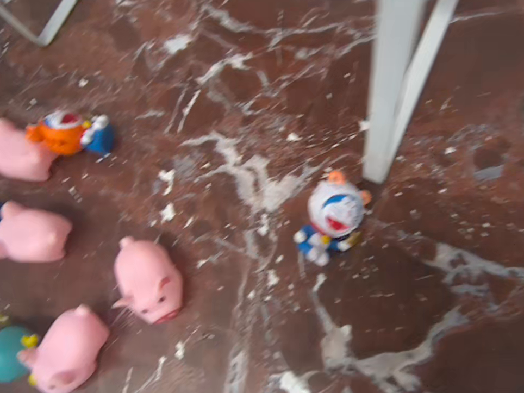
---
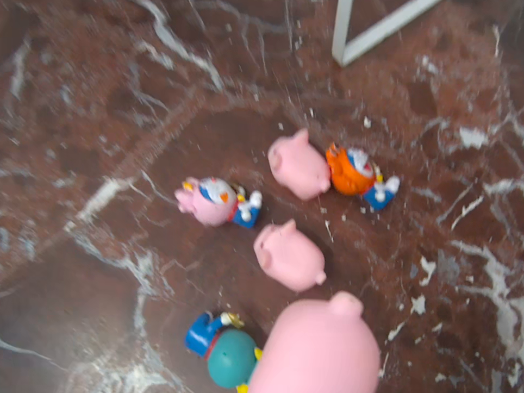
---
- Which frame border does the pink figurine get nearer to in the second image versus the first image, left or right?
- right
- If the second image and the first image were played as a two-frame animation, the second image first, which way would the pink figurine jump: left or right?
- left
